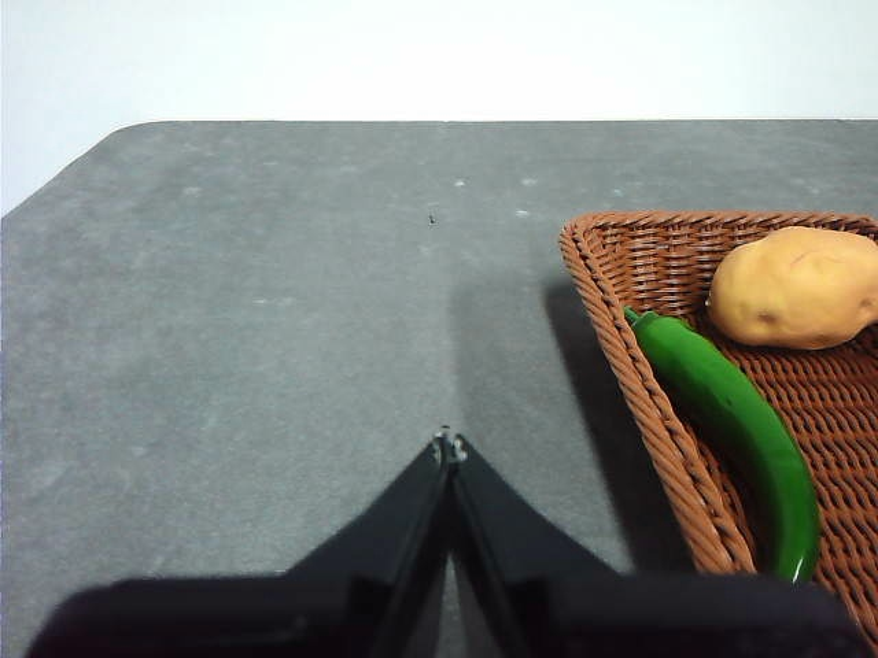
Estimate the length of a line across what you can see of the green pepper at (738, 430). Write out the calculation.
True size ≈ 3.0 cm
Endpoints: (711, 446), (774, 410)
Size in the image = √((774 − 711)² + (446 − 410)²) = 73 px
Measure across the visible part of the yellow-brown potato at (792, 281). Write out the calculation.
True size ≈ 6.3 cm
Endpoints: (792, 226), (792, 346)
Size in the image = 346 − 226 = 120 px
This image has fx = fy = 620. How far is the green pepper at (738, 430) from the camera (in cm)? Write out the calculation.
Distance = focal length × true size / size in the image = 620 × 3.0 / 73 = 25.5 cm
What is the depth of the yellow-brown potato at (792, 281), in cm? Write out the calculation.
Distance = focal length × true size / size in the image = 620 × 6.3 / 120 = 32.5 cm
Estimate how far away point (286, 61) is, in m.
0.665
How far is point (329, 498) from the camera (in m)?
0.266
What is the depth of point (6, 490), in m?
0.266
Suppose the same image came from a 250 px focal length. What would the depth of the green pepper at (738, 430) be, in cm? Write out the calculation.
Distance = focal length × true size / size in the image = 250 × 3.0 / 73 = 10.3 cm
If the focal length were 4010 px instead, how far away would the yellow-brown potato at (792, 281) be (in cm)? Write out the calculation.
Distance = focal length × true size / size in the image = 4010 × 6.3 / 120 = 210.5 cm
